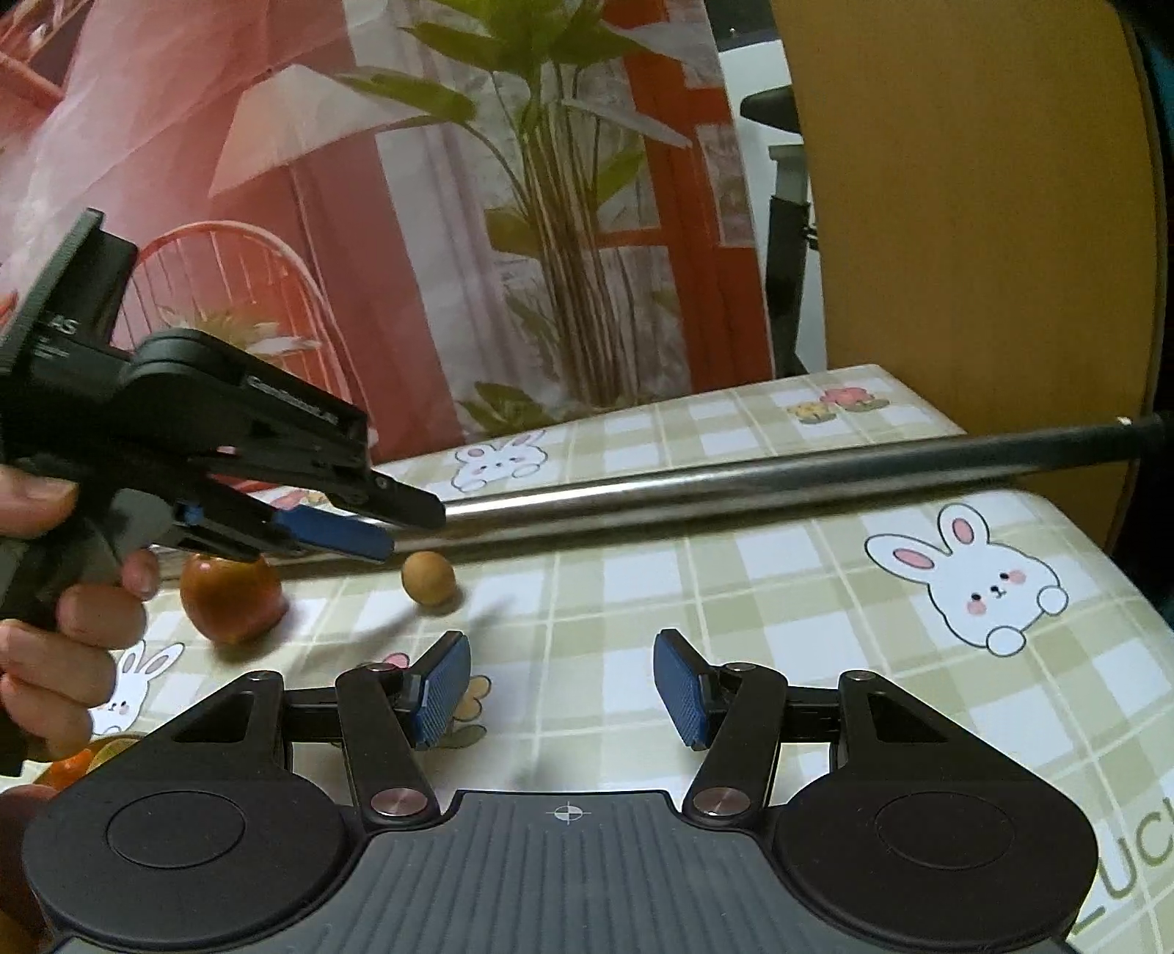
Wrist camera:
Guess how far the fruit at column 428, row 579 is from the lens.

25.7 centimetres

How wide is the fruit at column 428, row 579 where the fingers would close on it?

2.7 centimetres

How far does the apple at column 231, row 599 lie from the point of view of this shot?

25.2 centimetres

